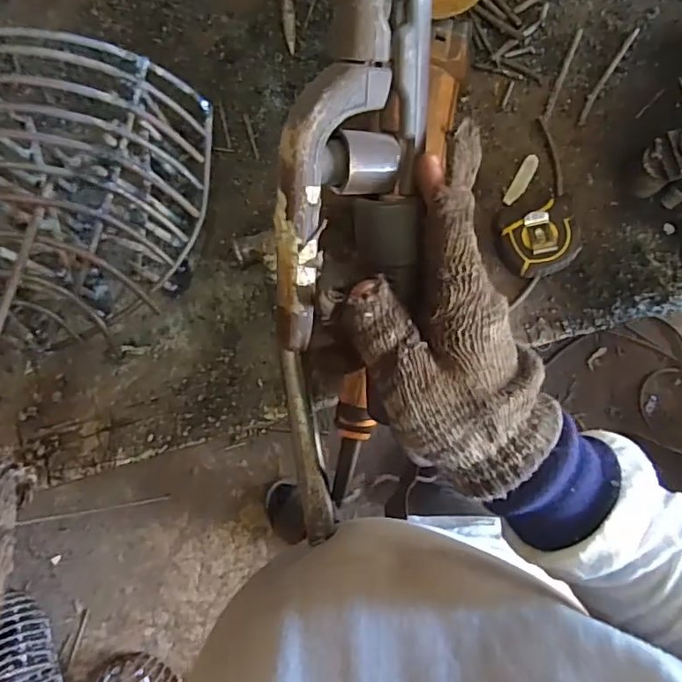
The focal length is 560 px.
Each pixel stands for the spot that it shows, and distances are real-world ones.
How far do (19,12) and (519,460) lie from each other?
0.587 m

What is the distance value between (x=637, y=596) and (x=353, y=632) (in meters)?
0.149

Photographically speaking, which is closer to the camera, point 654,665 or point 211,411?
point 654,665

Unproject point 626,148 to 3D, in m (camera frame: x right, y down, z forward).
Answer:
(0.243, -0.164, 0.445)

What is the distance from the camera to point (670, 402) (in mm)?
1261

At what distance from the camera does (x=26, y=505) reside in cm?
132.9

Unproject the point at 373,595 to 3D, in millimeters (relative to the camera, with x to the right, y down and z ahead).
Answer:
(20, 142, 330)

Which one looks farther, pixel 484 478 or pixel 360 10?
pixel 484 478

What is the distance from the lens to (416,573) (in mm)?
340

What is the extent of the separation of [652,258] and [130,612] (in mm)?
1331

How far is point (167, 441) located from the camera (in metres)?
0.450

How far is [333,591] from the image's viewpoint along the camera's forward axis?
33.9cm

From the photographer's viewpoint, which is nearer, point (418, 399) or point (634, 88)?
point (418, 399)

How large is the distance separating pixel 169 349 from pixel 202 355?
0.028 metres

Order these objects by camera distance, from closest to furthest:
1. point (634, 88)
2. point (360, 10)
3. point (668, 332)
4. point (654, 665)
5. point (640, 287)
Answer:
point (360, 10), point (654, 665), point (640, 287), point (634, 88), point (668, 332)

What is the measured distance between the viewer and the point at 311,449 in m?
0.424

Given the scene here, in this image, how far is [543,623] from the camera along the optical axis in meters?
0.284

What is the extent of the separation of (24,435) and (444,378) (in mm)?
357

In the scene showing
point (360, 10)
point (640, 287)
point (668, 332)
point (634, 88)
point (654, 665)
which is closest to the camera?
point (360, 10)

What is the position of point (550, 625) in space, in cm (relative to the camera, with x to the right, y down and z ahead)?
(10.4, 13.8, 28.1)

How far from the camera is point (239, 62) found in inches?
19.32

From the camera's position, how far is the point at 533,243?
41.4 centimetres

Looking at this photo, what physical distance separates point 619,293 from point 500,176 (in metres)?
0.138
